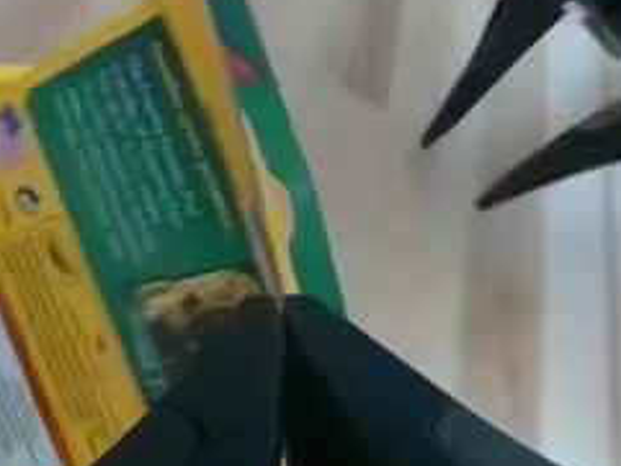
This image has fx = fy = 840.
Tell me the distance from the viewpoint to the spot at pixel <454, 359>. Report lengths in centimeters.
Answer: The estimated depth of the spot at pixel <454, 359> from the camera is 32.0 cm.
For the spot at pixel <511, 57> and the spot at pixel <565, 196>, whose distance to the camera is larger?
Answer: Seen from the camera, of the spot at pixel <511, 57> and the spot at pixel <565, 196> the further one is the spot at pixel <565, 196>.
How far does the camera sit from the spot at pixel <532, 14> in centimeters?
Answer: From where the picture was taken, the spot at pixel <532, 14> is about 31.7 cm away.
